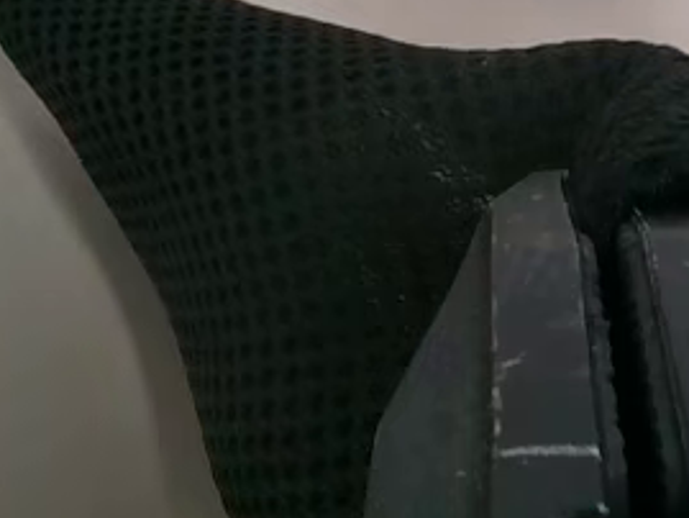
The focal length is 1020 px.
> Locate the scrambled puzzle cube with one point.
I can't answer that: there isn't a scrambled puzzle cube in the photo.
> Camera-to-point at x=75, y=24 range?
Estimated at 16.2 centimeters.
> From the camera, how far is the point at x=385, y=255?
The depth is 12.3 centimeters.
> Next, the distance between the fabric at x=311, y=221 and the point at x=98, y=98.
Straight line: 4.7 centimeters.
